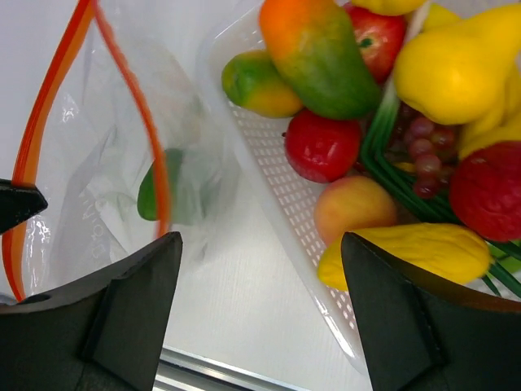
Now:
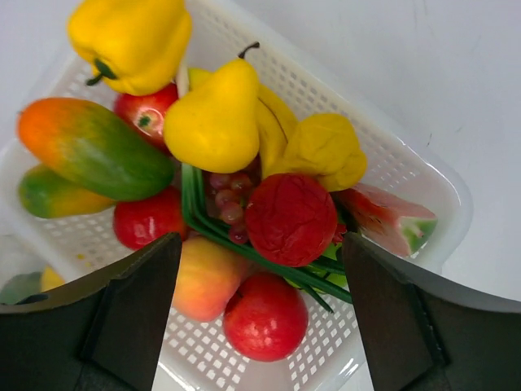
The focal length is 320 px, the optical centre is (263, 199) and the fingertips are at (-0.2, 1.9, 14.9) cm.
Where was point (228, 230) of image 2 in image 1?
[408, 180]
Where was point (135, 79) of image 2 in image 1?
out of view
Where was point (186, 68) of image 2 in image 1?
[430, 2]
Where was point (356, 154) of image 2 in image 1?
out of view
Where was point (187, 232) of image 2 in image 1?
[349, 168]
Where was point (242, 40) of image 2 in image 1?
out of view
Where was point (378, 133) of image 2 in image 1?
out of view
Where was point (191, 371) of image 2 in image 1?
[326, 294]
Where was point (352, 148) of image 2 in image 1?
out of view
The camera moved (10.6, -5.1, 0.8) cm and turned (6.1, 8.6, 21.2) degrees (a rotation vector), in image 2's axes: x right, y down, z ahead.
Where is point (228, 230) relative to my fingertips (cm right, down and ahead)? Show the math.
Same point in image 1: (408, 180)
Lens distortion: small
With the camera's turn undone = (408, 180) rotated by (-6.1, -8.6, -21.2) degrees = (344, 174)
Parallax in x = 344 - 228 = 116 px
Pixels from centre = 344 - 263 = 81 px
Depth = (focal length × move right - pixels from centre × move ahead) / parallax = (320 × 10.6 - 81 × 0.8) / 116 = (3392 - 64.8) / 116 = 3327.2 / 116 = 28.7 cm
Right of the camera = (x - centre x) × depth / focal length = (228 - 263) × 28.7 / 320 = -3.1 cm
Down from the camera = (y - centre y) × depth / focal length = (230 - 199) × 28.7 / 320 = 2.8 cm
From the fingertips = (right, down, depth) - fingertips = (-3.1, 2.8, 28.7) - (-0.2, 1.9, 14.9) = (-2.9, 0.9, 13.8) cm
Is that point where the fingertips would close? no
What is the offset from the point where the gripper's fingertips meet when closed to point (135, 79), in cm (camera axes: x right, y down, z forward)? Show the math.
Same point in image 1: out of view, so can't triangulate
Estimated depth ≈ 24.7 cm
Right of the camera = (x - centre x) × depth / focal length = (135 - 263) × 24.7 / 320 = -9.9 cm
Down from the camera = (y - centre y) × depth / focal length = (79 - 199) × 24.7 / 320 = -9.3 cm
From the fingertips = (right, down, depth) - fingertips = (-9.9, -9.3, 24.7) - (-0.2, 1.9, 14.9) = (-9.7, -11.2, 9.8) cm
Is that point where the fingertips would close? no
